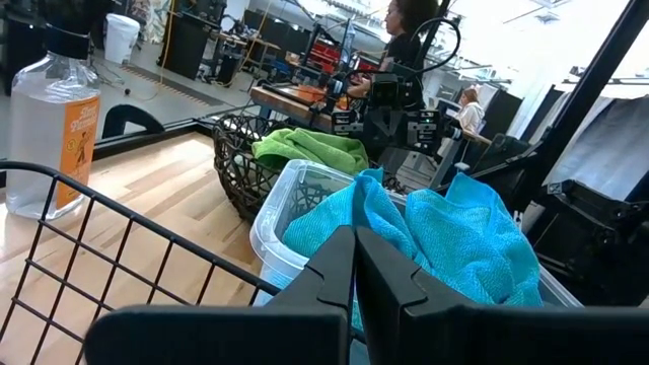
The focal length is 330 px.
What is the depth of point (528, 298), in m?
0.25
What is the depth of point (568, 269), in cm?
78.0
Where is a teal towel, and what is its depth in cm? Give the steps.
Position in the image: (456, 232)
Endpoints: (324, 199), (534, 255)
Size in pixels = √((534 − 324)² + (255 − 199)²) = 217 px
True size ≈ 18.5 cm
Depth = focal length × true size / size in pixels = 330 × 18.5 / 217 = 28.1 cm
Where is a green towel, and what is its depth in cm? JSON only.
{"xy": [335, 151], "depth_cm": 49.5}
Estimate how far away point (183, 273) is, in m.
0.34
